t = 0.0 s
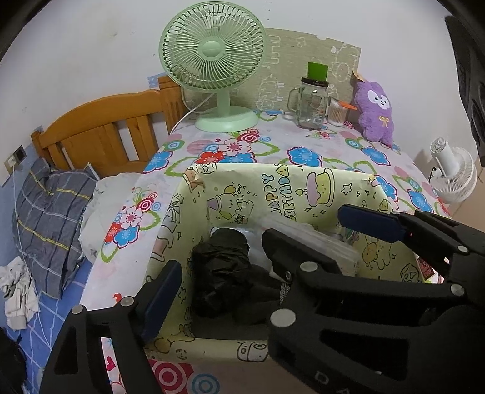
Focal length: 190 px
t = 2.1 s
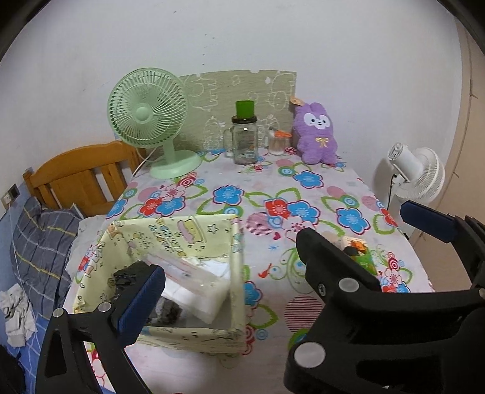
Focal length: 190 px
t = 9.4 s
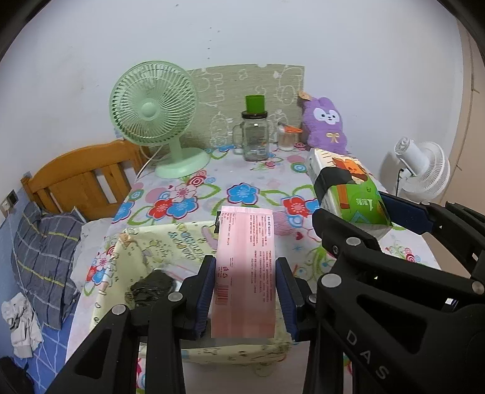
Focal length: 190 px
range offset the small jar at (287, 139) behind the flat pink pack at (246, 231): 17.8 in
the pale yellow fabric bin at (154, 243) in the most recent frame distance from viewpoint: 9.4 in
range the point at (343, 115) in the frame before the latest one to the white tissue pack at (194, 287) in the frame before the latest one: 29.3 in
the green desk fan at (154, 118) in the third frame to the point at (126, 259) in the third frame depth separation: 6.3 in
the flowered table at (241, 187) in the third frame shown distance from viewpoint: 18.0 in
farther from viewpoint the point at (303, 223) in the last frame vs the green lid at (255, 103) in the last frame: the green lid at (255, 103) in the last frame
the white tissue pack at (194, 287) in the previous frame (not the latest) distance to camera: 8.1 in
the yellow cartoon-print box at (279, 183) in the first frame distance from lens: 7.2 in
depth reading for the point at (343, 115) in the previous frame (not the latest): 24.4 in
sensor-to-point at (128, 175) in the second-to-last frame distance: 28.1 in
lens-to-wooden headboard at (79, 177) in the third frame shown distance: 24.9 in
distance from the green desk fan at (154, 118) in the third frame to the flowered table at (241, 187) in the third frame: 10.3 in
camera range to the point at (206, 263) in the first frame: 5.7 in
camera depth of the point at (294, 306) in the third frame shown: 2.6 in
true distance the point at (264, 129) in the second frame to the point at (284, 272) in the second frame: 20.7 in
